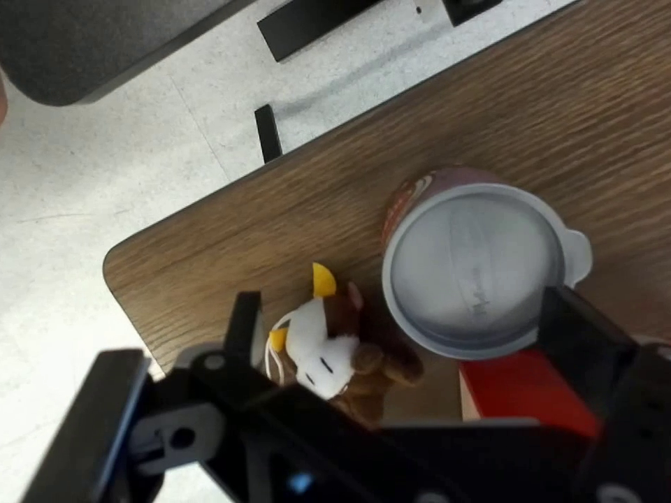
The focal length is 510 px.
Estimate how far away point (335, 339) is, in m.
0.24
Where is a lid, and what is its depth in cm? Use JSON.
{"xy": [473, 257], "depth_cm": 17.5}
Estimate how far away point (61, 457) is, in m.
0.09
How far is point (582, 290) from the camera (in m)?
0.25
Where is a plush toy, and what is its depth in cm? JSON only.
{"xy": [346, 358], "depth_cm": 23.5}
